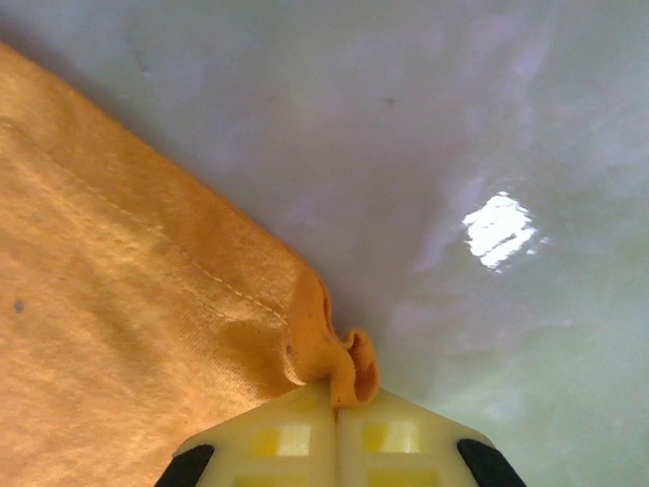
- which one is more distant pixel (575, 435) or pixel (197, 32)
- pixel (575, 435)
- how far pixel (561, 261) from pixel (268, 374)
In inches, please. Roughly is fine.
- about 3 inches
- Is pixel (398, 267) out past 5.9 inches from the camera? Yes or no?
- no
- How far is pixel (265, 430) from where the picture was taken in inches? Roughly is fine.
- about 3 inches
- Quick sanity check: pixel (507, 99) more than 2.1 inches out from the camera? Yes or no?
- yes
